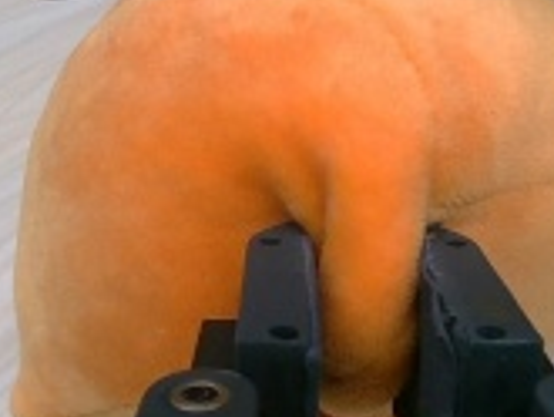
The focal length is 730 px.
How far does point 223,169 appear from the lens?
0.348ft

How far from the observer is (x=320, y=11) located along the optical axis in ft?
0.327

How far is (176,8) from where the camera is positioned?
106 millimetres

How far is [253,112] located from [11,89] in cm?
24.6

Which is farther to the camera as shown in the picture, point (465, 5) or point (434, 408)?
point (465, 5)

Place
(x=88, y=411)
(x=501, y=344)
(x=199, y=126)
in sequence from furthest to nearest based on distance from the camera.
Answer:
(x=88, y=411) → (x=199, y=126) → (x=501, y=344)

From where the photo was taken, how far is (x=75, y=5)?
369 mm

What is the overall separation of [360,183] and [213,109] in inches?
0.93

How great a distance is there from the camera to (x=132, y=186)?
0.113 meters

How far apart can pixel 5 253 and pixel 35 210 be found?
118 mm

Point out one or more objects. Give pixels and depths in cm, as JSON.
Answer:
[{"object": "orange plush", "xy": [324, 132], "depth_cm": 9.7}]

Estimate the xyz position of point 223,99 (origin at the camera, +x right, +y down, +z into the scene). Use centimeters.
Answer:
(-0.7, -1.5, 10.2)

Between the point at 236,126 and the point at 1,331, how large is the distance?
147 mm

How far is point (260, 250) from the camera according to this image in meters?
0.097

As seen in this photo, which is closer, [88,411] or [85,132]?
[85,132]

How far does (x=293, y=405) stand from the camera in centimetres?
7.6

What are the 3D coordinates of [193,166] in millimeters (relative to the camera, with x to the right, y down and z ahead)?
(-12, -6, 108)

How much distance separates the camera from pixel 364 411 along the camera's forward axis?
101 mm
